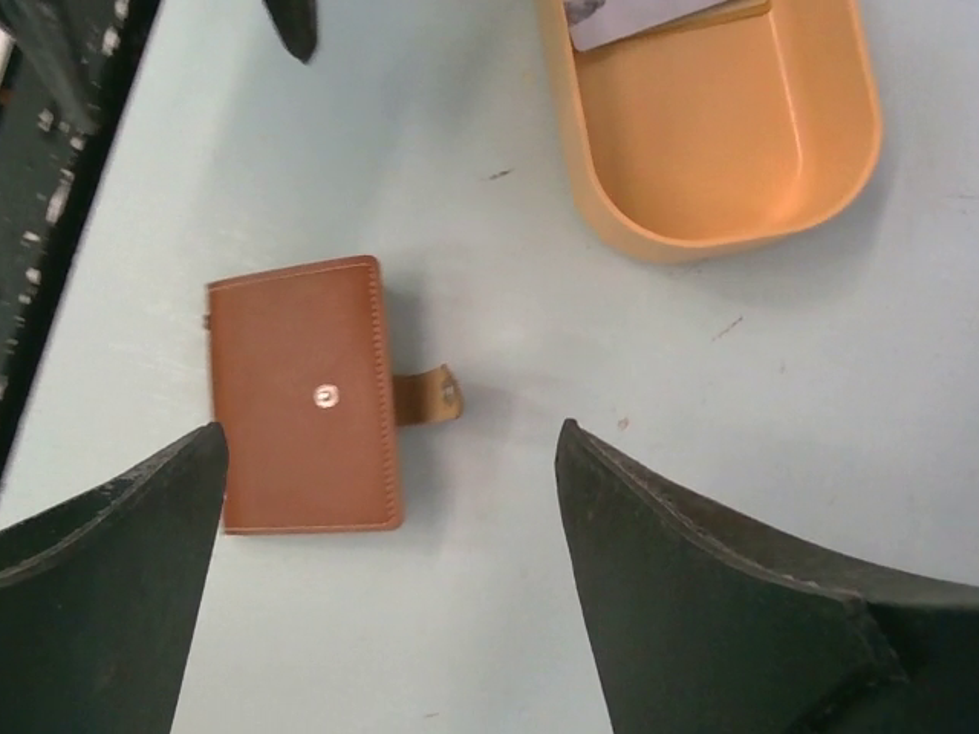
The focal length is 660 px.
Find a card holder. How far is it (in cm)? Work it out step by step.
Position in the image: (315, 404)
Endpoints: (324, 262), (349, 530)
Apparent span = √((349 − 324)² + (530 − 262)²) = 269 px
Real span ≈ 10.2 cm
Depth = focal length × real span / apparent span = 660 × 10.2 / 269 = 25.0 cm
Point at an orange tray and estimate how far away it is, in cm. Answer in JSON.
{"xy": [721, 110], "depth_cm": 26.7}
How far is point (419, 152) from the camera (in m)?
0.28
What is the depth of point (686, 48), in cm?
26.9
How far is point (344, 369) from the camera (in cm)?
25.1
